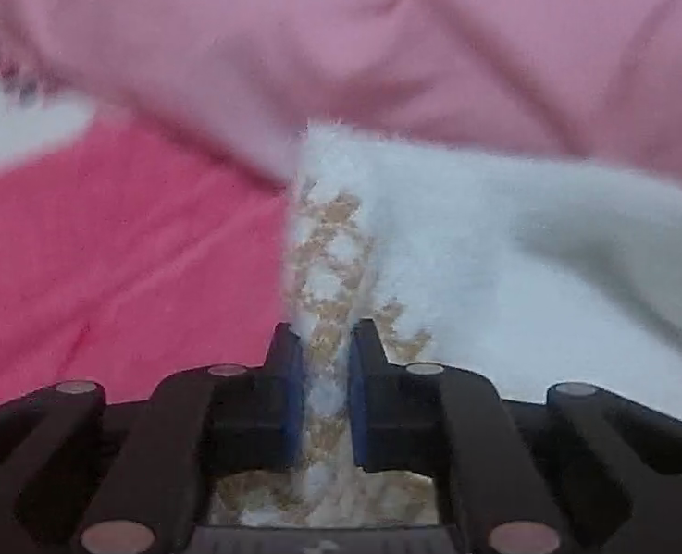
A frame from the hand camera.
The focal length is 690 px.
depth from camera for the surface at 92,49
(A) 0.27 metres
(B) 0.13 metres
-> (A)
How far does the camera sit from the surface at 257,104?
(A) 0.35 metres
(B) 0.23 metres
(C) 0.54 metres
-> (B)
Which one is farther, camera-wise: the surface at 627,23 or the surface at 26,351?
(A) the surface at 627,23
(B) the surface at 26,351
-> (B)
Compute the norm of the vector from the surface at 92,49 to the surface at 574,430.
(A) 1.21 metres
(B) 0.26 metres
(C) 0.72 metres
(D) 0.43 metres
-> (B)
